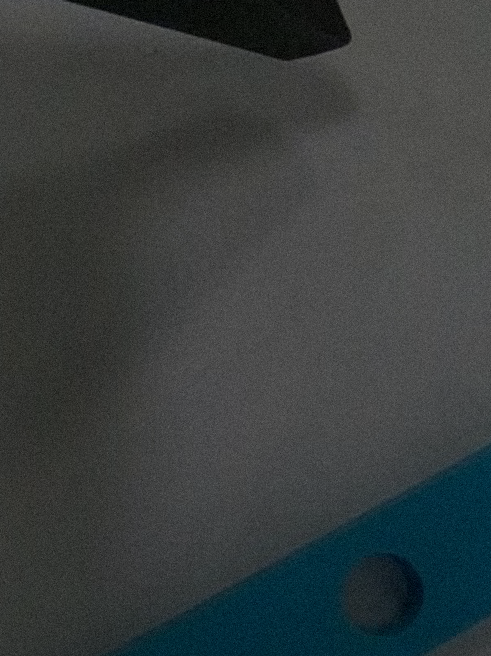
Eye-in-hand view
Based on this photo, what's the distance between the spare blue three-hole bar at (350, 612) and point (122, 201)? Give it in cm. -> Approximately 5.8 cm.
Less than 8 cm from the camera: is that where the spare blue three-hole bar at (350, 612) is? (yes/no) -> No.
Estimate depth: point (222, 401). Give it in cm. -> Approximately 13.4 cm.
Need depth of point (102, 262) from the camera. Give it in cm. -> Approximately 13.3 cm.
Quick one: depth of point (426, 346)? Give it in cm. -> Approximately 13.8 cm.
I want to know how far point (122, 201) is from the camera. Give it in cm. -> Approximately 13.4 cm.
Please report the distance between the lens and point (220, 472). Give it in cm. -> Approximately 13.3 cm.
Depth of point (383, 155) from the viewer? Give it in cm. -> Approximately 14.0 cm.
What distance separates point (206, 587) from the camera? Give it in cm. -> Approximately 13.1 cm.
